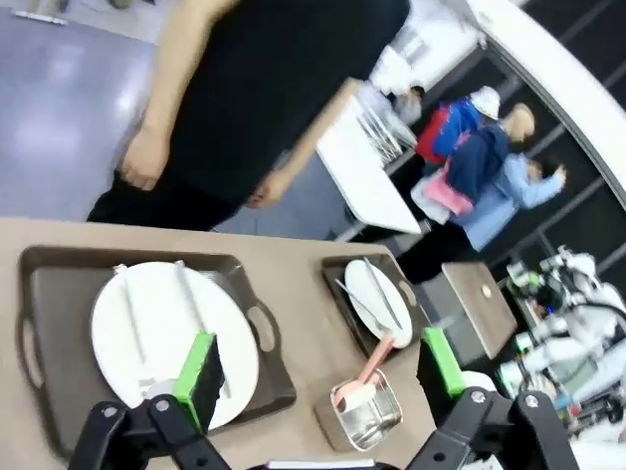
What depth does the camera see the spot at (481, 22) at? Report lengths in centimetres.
383 cm.
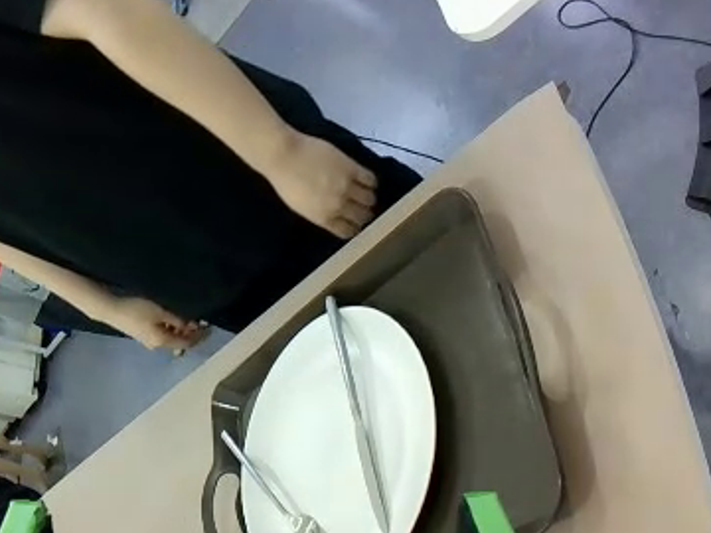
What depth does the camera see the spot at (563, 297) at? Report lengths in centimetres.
50 cm.
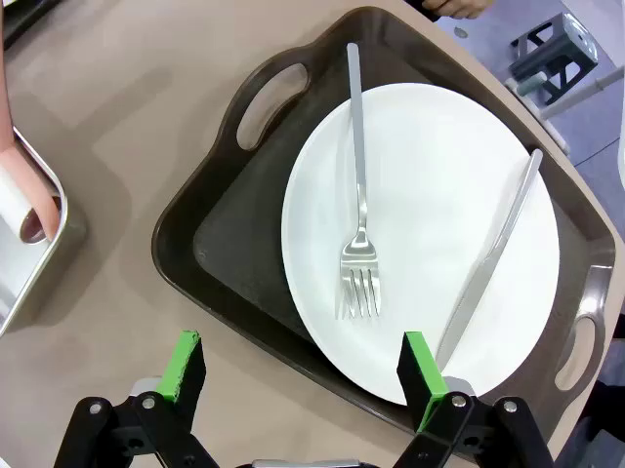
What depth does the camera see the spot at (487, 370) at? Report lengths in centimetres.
24 cm.
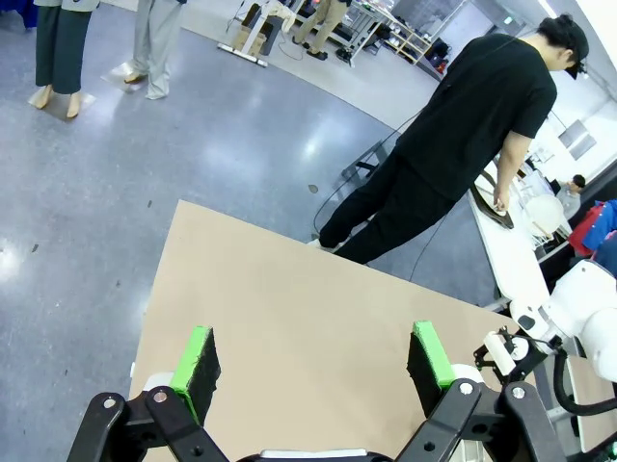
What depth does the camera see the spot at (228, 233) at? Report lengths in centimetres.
63 cm.
